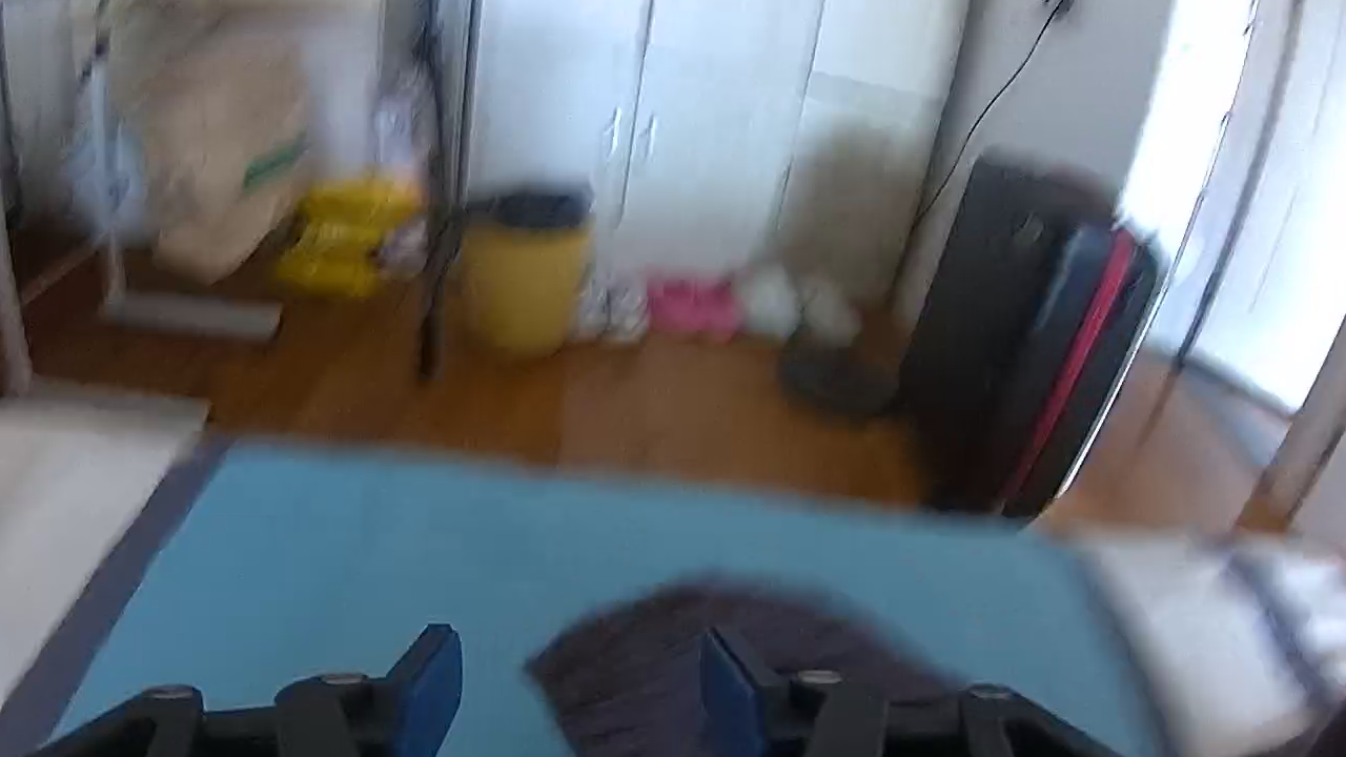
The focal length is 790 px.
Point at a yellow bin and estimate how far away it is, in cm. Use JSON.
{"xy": [524, 257], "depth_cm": 120.6}
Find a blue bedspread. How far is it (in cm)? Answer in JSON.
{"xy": [308, 560], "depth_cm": 31.6}
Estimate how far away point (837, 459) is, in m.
1.224
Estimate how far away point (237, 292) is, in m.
1.368
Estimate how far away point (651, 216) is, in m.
1.568
